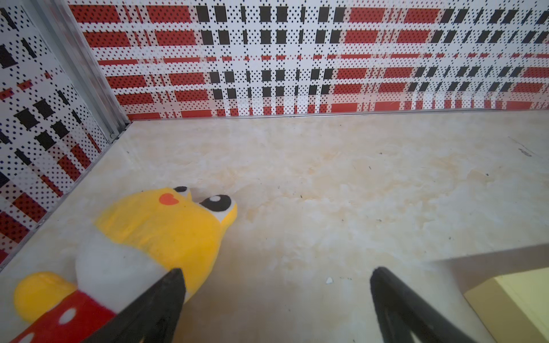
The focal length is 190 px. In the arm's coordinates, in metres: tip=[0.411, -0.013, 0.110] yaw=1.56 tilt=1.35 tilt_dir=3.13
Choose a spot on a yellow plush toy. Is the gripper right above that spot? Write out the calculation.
Yellow plush toy: pixel (166, 226)
Where the gripper would land: (278, 339)
Error right in the picture ~ -0.080 m
Error up in the picture ~ 0.044 m
Picture right, in the arm's axes = (cos(yaw), sin(yaw)) = (cos(1.56), sin(1.56)) = (0.011, 1.000)
Picture up, in the arm's axes = (-sin(yaw), cos(yaw)) = (-1.000, 0.011)
Move = error right * picture right + error up * picture up = -0.080 * (0.011, 1.000) + 0.044 * (-1.000, 0.011) = (-0.045, -0.080) m
New position = tip + move = (0.411, -0.013) + (-0.045, -0.080) = (0.366, -0.093) m
Length of the move = sqrt((-0.045)**2 + (-0.080)**2) = 0.092 m
Lined up (within 0.02 m)? 0.092 >= 0.02, so no
